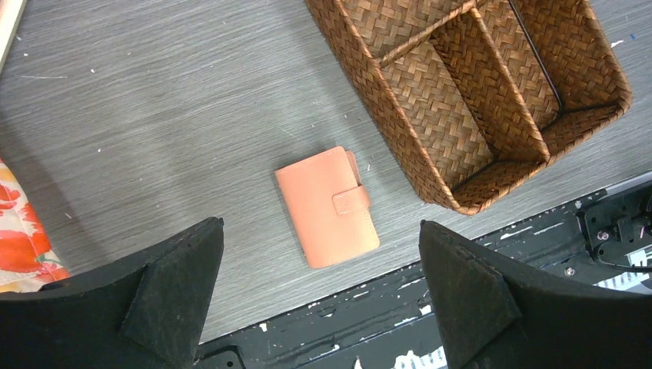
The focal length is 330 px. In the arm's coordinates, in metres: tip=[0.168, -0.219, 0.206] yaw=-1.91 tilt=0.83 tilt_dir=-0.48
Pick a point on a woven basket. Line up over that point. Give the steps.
Woven basket: pixel (490, 80)
Spot straight below the gripper: (296, 196)
Gap right in the picture ≈ 0.171 m
Gap up in the picture ≈ 0.106 m
Picture right, in the arm's axes = (cos(yaw), sin(yaw)) = (cos(-1.91), sin(-1.91)) = (-0.333, -0.943)
Picture up, in the arm's axes = (-sin(yaw), cos(yaw)) = (0.943, -0.333)
Move = gap right * picture right + gap up * picture up = 0.171 * (-0.333, -0.943) + 0.106 * (0.943, -0.333) = (0.043, -0.197) m
New position = tip + move = (0.168, -0.219) + (0.043, -0.197) = (0.211, -0.416) m
Length of the move = sqrt(0.043^2 + (-0.197)^2) = 0.202 m
Lined up already (within 0.02 m)? 0.202 >= 0.02, so no
